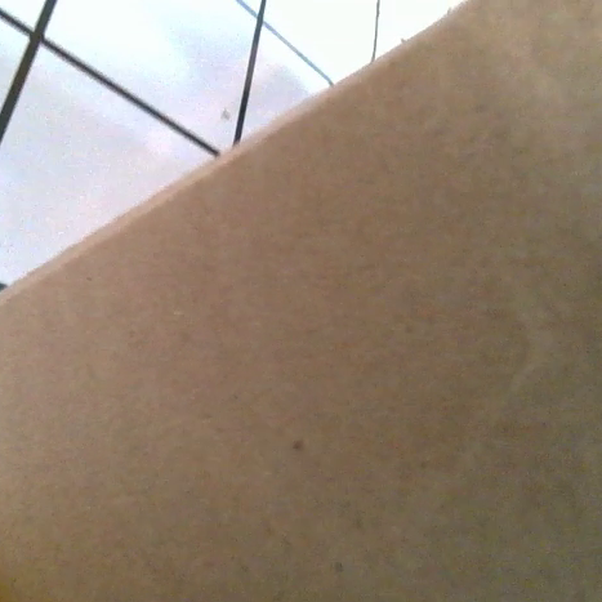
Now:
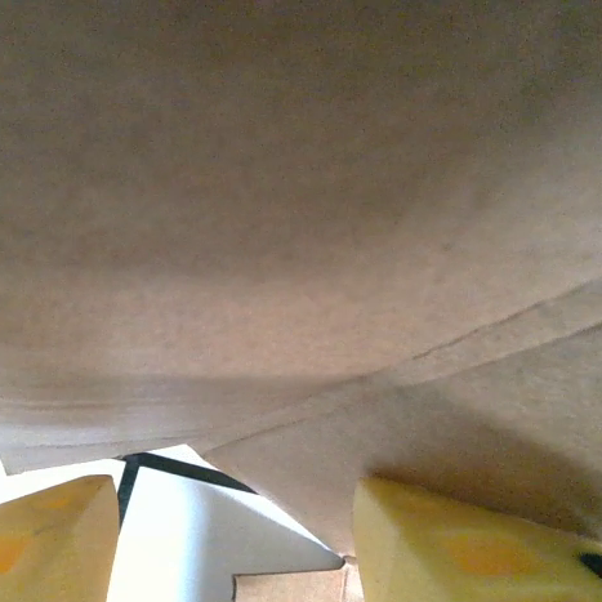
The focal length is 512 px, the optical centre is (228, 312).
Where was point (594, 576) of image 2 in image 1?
on the gripper
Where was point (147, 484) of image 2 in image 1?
out of view
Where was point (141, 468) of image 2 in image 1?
out of view
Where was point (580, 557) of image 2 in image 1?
on the gripper
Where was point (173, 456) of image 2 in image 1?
out of view
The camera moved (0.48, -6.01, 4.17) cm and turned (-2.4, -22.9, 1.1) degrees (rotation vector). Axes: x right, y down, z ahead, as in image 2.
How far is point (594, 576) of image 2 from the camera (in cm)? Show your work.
Match in image 1: it moves with the camera, so can't triangulate
Estimated depth ~ 5.9 cm
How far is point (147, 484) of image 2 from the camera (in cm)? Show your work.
Match in image 1: out of view, so can't triangulate
Estimated depth ~ 14.0 cm
